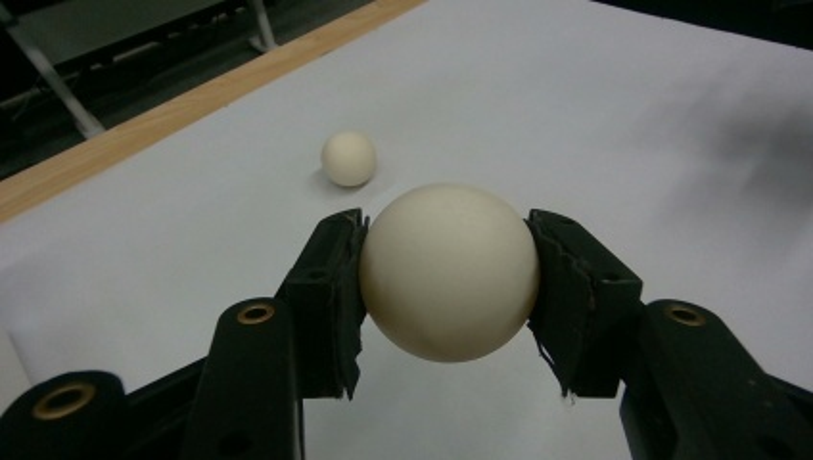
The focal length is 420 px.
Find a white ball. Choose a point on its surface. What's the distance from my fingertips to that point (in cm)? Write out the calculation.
Where the fingertips would meet: at (444, 254), depth ≈ 11.2 cm
White ball: at (348, 150), depth ≈ 28.5 cm
Ahead = object depth − fingertip depth = 28.5 − 11.2 = 17.3 cm
Right of the fingertips ≈ -5.0 cm
Down from the fingertips ≈ -6.1 cm
Straight-line distance = √(ahead² + right² + down²) = √(17.3² + (-5.0)² + (-6.1)²) = 19.0 cm
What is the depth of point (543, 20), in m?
0.47
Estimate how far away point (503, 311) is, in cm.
8.1
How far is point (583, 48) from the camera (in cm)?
42.5
